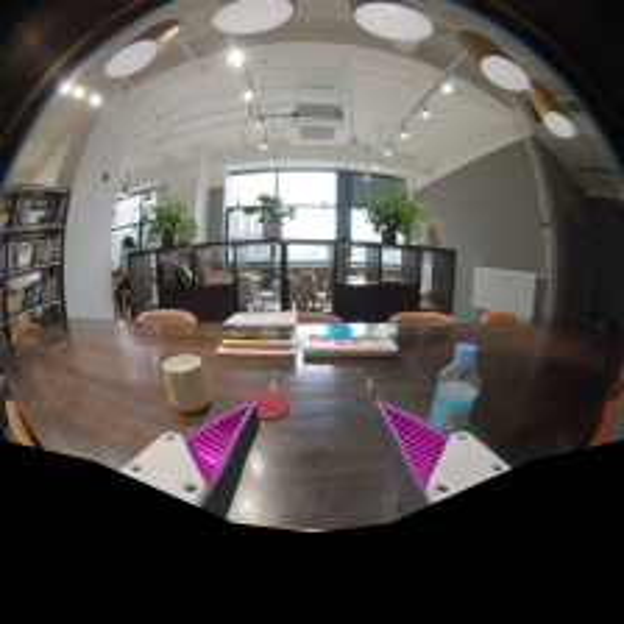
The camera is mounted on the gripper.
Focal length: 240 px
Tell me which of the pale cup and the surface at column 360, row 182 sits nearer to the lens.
the pale cup
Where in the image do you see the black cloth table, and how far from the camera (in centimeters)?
not in the image
